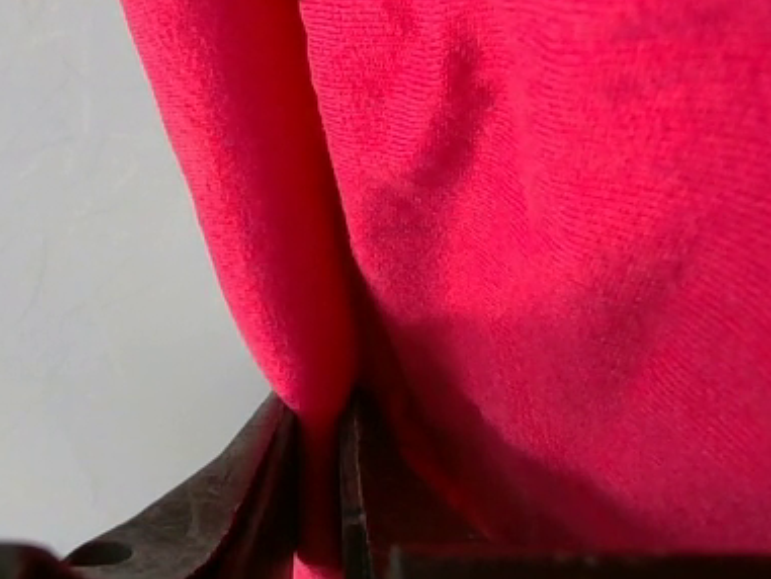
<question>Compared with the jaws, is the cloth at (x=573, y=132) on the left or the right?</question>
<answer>right</answer>
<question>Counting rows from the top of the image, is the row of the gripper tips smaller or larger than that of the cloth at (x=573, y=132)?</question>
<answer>larger</answer>
